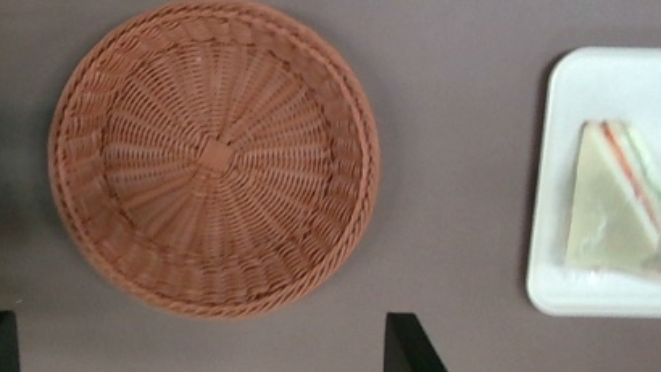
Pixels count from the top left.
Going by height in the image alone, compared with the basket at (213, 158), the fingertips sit lower.
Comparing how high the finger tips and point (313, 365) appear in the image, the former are higher.
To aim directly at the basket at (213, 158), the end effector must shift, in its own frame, down.
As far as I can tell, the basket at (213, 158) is 58.8 cm from the camera.
